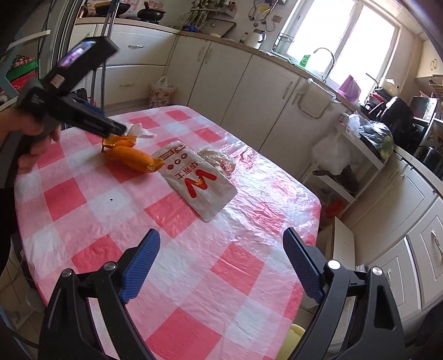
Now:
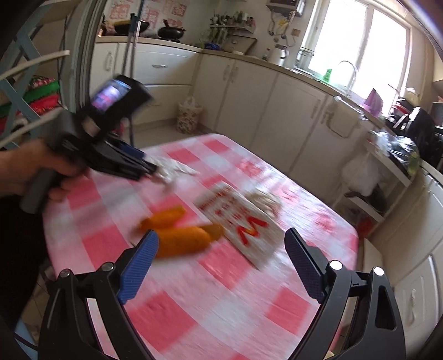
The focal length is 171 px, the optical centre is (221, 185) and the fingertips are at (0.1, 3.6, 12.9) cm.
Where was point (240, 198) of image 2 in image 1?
[190, 153]
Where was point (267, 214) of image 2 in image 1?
[216, 168]
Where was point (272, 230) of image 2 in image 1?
[220, 183]
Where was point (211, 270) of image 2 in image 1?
[156, 218]
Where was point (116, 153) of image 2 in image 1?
[79, 105]
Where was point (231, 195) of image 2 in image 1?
[182, 151]
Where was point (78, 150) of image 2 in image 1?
[43, 103]
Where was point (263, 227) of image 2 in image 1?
[211, 180]
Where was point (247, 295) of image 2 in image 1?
[191, 245]
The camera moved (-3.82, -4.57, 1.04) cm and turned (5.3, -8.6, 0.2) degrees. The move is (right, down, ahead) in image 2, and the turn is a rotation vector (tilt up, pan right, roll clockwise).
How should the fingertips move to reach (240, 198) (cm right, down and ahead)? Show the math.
In image 1: (190, 153)
Lens distortion: small
Without the rotation = (190, 153) rotated by (-5.3, 8.6, -0.2) degrees = (216, 170)
Parallax in y = 170 − 198 = -28 px
Pixels from centre = 170 − 185 = -15 px
Depth = (focal length × move down − pixels from centre × move ahead) / parallax = (171 × (-4.57) − (-15) × 1.04) / (-28) = (-781.47 − (-15.6)) / (-28) = -765.87 / (-28) = 27.4 cm
Right of the camera = (x − centre x) × depth / focal length = (240 − 221) × 27.4 / 171 = 3.0 cm
Down from the camera = (y − centre y) × depth / focal length = (198 − 185) × 27.4 / 171 = 2.1 cm
From the fingertips = (right, down, depth) − fingertips = (3.0, 2.1, 27.4) − (0.1, 3.6, 12.9) = (2.9, -1.5, 14.5) cm
Between the fingers? no
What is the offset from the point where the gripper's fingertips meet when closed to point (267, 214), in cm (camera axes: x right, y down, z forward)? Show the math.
In image 1: (216, 168)
Lens distortion: small
Without the rotation = (216, 168) rotated by (-5.3, 8.6, -0.2) degrees = (242, 184)
Parallax in y = 184 − 214 = -30 px
Pixels from centre = 184 − 185 = -1 px
Depth = (focal length × move down − pixels from centre × move ahead) / parallax = (171 × (-4.57) − (-1) × 1.04) / (-30) = (-781.47 − (-1.04)) / (-30) = -780.43 / (-30) = 26.0 cm
Right of the camera = (x − centre x) × depth / focal length = (267 − 221) × 26.0 / 171 = 7.0 cm
Down from the camera = (y − centre y) × depth / focal length = (214 − 185) × 26.0 / 171 = 4.4 cm
From the fingertips = (right, down, depth) − fingertips = (7.0, 4.4, 26.0) − (0.1, 3.6, 12.9) = (6.9, 0.8, 13.1) cm
Between the fingers? no
